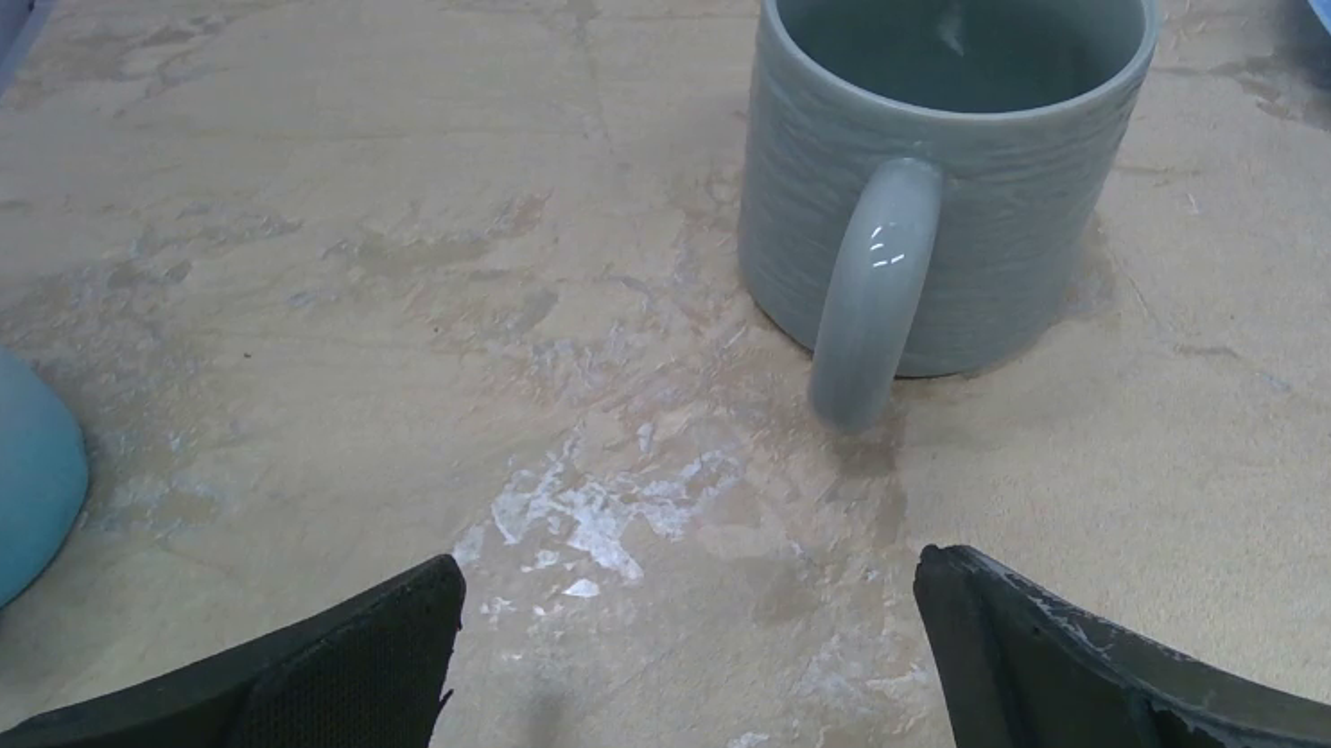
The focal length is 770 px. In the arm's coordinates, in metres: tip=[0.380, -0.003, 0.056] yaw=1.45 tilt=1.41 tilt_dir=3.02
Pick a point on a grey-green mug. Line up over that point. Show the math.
Grey-green mug: pixel (967, 198)
Going straight down, the gripper lands at: (713, 642)
Error right in the picture: about 0.057 m
Error up in the picture: about 0.075 m
Picture right, in the arm's axes = (cos(yaw), sin(yaw)) = (cos(1.45), sin(1.45)) = (0.121, 0.993)
Picture up, in the arm's axes = (-sin(yaw), cos(yaw)) = (-0.993, 0.121)
Move = error right * picture right + error up * picture up = 0.057 * (0.121, 0.993) + 0.075 * (-0.993, 0.121) = (-0.068, 0.066) m
New position = tip + move = (0.380, -0.003) + (-0.068, 0.066) = (0.312, 0.063) m
Distance to move = sqrt((-0.068)^2 + 0.066^2) = 0.095 m
Lined up already (within 0.02 m)? 0.095 >= 0.02, so no
